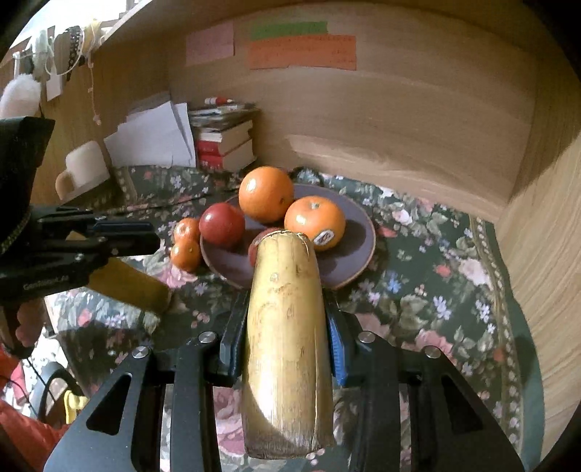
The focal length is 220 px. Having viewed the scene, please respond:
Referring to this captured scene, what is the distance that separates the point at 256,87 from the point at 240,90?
0.040 metres

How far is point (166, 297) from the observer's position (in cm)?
18.5

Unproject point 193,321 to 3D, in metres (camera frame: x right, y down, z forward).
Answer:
(-0.081, 0.072, 0.180)

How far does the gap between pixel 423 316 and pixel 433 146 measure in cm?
26.9

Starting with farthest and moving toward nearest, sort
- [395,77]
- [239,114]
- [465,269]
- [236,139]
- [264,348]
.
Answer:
1. [236,139]
2. [239,114]
3. [395,77]
4. [465,269]
5. [264,348]

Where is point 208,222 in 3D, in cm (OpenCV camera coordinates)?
(-7.7, -1.9, 22.0)

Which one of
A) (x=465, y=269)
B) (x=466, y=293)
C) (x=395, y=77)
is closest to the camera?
(x=466, y=293)

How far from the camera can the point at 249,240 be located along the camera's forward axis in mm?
255

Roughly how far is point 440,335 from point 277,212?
21.7 cm

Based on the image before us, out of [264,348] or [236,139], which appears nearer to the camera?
[264,348]

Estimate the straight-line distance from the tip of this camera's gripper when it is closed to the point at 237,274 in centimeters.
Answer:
9.2

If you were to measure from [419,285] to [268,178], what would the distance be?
202 millimetres

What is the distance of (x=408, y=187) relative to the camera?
1.120ft

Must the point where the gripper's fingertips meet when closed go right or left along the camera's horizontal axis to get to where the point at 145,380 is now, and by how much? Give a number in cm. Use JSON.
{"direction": "left", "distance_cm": 4.7}

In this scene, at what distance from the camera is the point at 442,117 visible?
0.798 feet

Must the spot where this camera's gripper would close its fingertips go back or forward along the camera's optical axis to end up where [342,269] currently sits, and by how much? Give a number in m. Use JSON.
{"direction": "forward", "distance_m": 0.082}

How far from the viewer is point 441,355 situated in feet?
0.198

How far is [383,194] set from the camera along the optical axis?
0.341 meters

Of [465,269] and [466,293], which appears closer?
[466,293]

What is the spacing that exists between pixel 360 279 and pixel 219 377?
0.181 m

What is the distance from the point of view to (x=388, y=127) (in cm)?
30.2

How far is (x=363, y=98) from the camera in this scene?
292mm

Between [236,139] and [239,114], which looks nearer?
[239,114]

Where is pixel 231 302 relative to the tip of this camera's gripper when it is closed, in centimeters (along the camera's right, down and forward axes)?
(-4.9, 2.0, 6.7)

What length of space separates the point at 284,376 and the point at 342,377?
0.066 feet

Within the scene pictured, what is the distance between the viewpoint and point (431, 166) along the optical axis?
0.302 meters

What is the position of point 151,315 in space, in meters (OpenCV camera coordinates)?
(-0.125, 0.070, 0.177)
